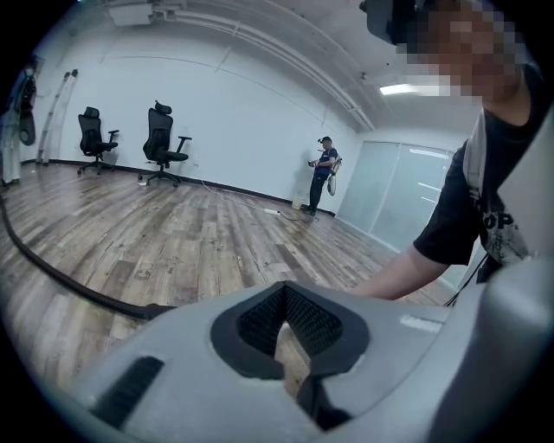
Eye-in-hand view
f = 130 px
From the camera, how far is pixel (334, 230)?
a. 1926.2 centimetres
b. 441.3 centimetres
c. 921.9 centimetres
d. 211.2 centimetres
d.

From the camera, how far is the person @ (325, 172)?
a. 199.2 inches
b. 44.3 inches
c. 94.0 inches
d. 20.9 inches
c.

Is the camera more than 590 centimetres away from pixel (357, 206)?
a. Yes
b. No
b.

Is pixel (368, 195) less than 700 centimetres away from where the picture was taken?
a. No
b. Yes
b.

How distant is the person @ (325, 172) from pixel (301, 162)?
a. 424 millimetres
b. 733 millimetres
b.

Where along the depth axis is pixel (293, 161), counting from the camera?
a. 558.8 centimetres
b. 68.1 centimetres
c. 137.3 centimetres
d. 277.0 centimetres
d.

